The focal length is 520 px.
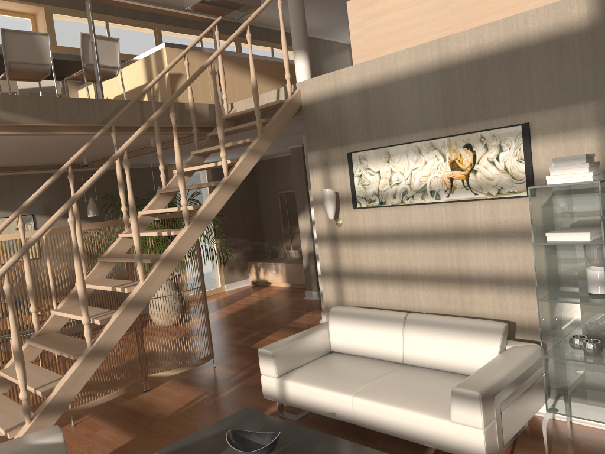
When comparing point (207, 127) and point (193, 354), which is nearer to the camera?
point (207, 127)

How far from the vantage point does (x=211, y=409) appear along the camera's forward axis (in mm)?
4338

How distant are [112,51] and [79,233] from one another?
2224mm

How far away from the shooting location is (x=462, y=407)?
9.17 feet

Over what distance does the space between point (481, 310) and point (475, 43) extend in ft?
6.22

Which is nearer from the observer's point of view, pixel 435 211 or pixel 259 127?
pixel 435 211

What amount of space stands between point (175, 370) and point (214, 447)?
2128 mm

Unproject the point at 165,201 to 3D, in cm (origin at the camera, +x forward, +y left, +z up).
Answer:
(482, 126, 24)

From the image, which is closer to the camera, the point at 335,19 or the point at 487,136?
the point at 487,136

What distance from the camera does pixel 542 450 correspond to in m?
3.16

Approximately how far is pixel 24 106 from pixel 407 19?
3.10m

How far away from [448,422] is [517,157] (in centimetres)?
179

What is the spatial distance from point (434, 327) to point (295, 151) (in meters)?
4.93

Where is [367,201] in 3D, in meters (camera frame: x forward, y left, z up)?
(4.42, -0.55, 0.21)

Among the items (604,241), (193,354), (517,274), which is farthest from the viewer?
(193,354)

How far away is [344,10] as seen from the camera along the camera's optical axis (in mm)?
10247

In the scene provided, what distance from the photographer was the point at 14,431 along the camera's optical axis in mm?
3078

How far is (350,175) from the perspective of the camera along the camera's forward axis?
4.50m

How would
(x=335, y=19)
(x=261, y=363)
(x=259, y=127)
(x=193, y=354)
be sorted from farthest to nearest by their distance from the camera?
(x=335, y=19), (x=193, y=354), (x=259, y=127), (x=261, y=363)

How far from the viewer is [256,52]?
10436 mm

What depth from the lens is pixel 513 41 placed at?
3451 millimetres

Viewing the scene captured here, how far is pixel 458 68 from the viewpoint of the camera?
373 cm

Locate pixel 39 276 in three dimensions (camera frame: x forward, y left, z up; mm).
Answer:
(4180, 2100, -398)
